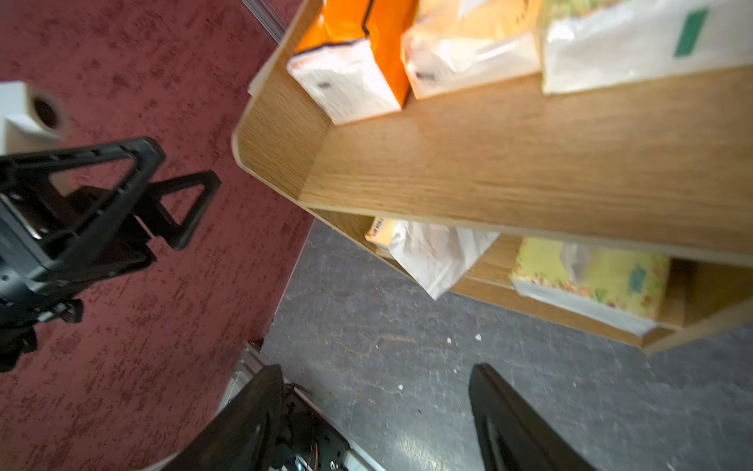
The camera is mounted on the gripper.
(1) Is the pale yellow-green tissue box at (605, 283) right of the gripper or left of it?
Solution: Right
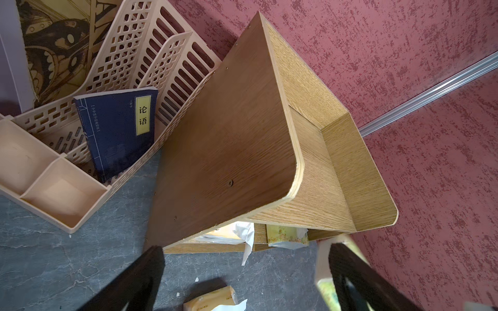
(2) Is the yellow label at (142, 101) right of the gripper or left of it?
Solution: Left
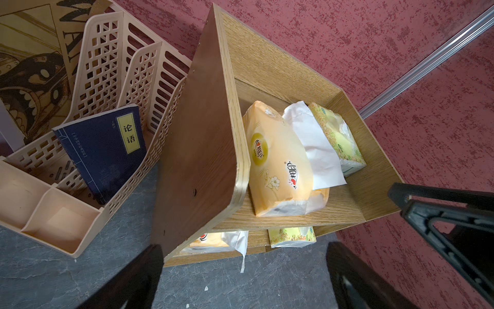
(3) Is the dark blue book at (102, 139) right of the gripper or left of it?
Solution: Left
